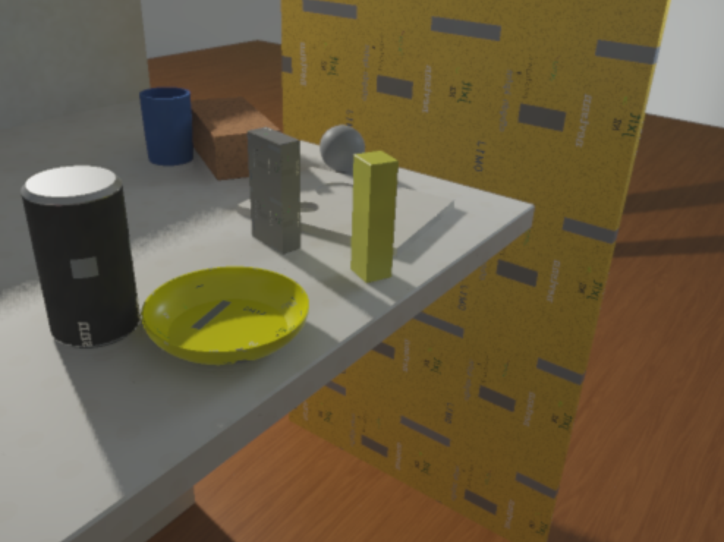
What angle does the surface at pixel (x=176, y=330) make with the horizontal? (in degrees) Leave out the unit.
2
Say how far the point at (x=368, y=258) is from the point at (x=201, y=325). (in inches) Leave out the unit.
6.1
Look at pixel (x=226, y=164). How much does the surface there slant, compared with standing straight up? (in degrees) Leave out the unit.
0
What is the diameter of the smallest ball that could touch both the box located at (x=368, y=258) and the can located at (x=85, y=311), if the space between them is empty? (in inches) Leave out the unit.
7.5
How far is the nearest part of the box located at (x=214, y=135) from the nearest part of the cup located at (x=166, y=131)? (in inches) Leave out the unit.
0.2
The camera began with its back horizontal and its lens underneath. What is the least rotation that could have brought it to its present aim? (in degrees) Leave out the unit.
62
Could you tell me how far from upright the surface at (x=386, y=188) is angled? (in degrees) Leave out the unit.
0
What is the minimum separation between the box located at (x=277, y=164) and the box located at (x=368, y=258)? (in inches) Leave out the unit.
2.5
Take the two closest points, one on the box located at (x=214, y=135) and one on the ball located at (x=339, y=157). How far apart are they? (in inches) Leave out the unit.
1.9
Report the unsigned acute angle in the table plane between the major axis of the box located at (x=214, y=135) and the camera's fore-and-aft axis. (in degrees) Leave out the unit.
25
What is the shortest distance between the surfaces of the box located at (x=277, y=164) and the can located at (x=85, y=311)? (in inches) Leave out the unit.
6.1
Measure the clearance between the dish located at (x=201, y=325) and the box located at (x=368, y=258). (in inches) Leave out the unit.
2.9
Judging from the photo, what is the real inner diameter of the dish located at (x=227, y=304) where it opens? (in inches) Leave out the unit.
4.8
